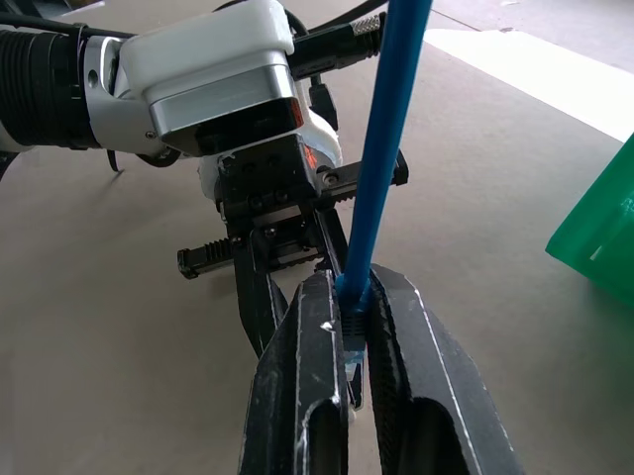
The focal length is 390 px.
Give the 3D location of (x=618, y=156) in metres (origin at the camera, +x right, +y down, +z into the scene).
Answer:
(0.102, -0.027, 0.129)

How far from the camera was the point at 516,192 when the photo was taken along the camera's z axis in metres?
0.206

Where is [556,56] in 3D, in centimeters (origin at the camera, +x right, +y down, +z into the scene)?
(17.1, -12.7, 27.1)

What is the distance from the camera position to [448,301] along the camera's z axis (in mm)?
177

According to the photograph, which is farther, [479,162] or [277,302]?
[479,162]

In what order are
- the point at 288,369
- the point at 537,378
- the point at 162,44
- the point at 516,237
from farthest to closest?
the point at 516,237
the point at 537,378
the point at 162,44
the point at 288,369

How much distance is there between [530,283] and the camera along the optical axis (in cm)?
17.4

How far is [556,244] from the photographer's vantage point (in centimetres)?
16.9

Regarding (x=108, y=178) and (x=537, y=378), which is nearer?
(x=537, y=378)

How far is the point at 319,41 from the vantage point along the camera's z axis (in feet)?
0.461

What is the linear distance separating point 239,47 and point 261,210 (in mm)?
73

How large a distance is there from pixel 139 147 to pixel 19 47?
0.067 metres

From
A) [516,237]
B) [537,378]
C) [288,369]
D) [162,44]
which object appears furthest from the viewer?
[516,237]

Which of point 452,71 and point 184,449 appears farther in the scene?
point 452,71

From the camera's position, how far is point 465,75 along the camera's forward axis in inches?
10.88

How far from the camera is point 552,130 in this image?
22.9 centimetres

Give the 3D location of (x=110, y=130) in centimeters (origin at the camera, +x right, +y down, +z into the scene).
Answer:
(-10.5, -5.6, 20.2)

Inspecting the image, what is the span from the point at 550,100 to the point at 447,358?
247 millimetres

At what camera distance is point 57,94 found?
0.187 metres

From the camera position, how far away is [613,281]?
0.158m

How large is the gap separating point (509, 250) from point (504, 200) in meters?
0.033

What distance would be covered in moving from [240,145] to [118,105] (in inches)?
3.94

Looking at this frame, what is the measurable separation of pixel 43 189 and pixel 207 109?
0.255m
